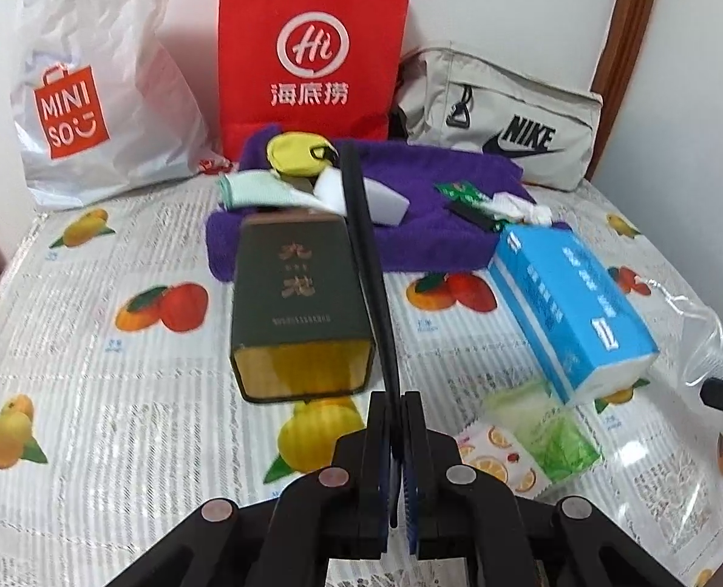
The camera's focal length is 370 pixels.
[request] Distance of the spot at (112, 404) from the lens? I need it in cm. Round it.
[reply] About 21 centimeters
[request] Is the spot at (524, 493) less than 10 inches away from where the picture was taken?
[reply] Yes
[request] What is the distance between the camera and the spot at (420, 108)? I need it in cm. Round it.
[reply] About 47 centimeters
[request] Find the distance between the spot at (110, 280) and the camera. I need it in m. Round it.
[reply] About 0.28 meters
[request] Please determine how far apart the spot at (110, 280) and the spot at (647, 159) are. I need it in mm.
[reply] About 883 millimeters
